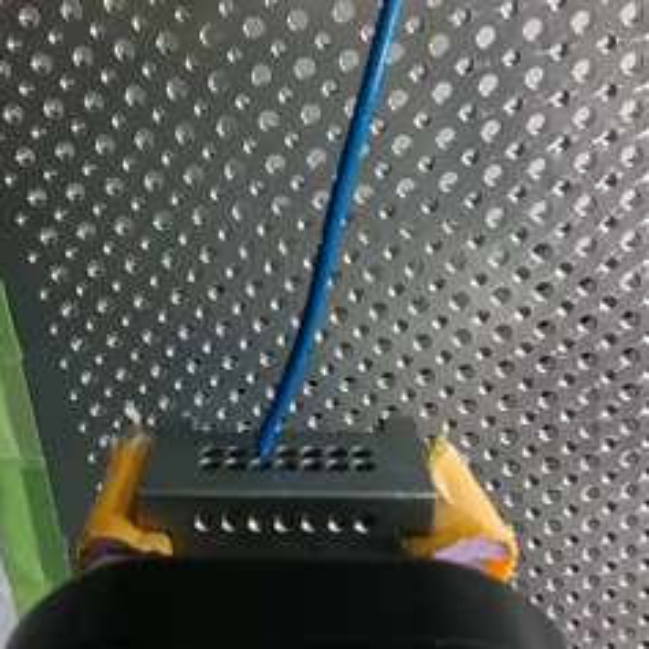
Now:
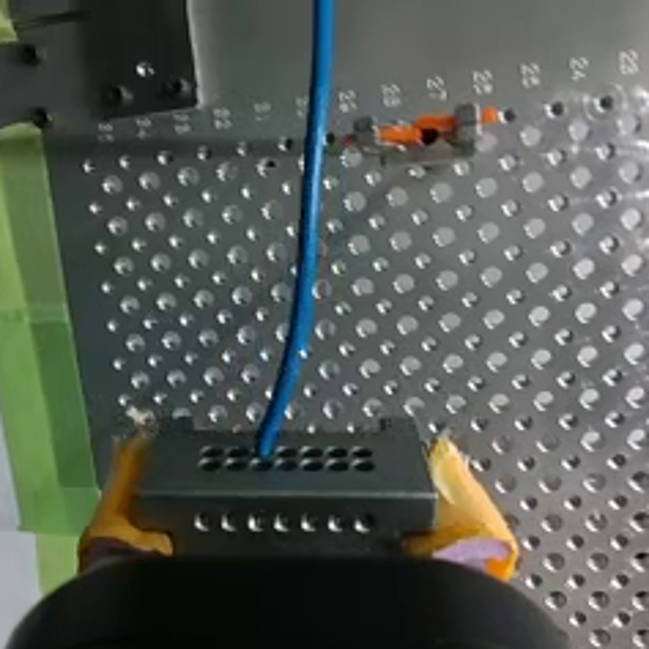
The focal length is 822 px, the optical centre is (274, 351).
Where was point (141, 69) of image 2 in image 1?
out of view
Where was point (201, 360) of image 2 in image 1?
[89, 132]
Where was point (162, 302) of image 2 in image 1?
[38, 69]
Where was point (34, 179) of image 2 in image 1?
out of view
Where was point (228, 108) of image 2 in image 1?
out of view
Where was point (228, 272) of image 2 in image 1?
[106, 28]
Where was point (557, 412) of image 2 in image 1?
[458, 153]
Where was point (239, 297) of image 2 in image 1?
[121, 56]
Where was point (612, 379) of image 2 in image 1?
[511, 114]
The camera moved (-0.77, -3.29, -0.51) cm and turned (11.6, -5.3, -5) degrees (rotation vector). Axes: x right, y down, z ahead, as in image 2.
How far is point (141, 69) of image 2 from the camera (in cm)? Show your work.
In image 1: out of view, so can't triangulate
Estimated depth ≈ 39.1 cm
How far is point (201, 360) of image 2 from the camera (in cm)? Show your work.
In image 1: (89, 132)
Lens distortion: small
With the camera's turn undone = (89, 132) rotated by (-11.6, 5.3, 5) degrees = (184, 294)
Parallax in y = 294 − 360 = -66 px
Pixels from centre = 294 − 351 = -57 px
Depth = (focal length × move down − pixels from centre × move ahead) / parallax = (822 × (-3.29) − (-57) × (-0.51)) / (-66) = (-2704.38 − 29.07) / (-66) = -2733.45 / (-66) = 41.4 cm
